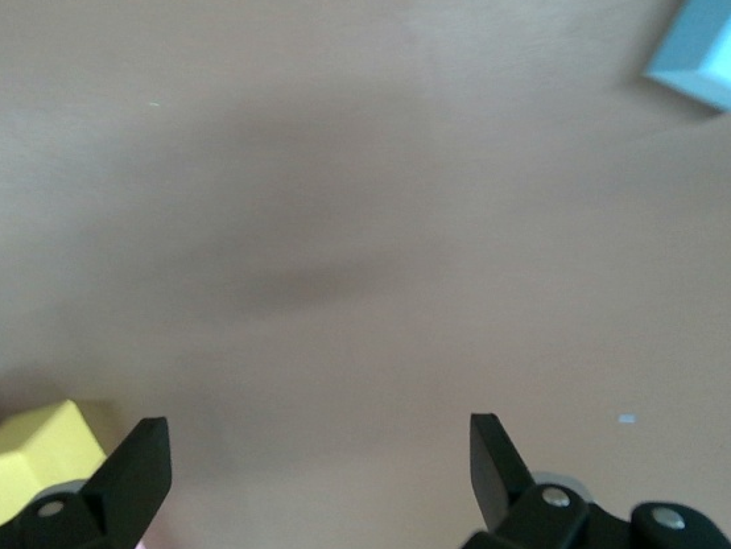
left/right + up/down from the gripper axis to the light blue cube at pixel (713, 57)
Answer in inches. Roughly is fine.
Go 8 in right and 5 in up.
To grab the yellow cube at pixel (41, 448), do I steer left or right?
Hmm, left.
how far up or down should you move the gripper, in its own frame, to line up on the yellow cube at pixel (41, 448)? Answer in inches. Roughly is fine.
Move the gripper 5 in down.
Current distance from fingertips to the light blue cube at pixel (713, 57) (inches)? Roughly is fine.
The gap is 10 in.
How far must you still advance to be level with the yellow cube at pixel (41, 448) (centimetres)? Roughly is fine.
It's 20 cm.
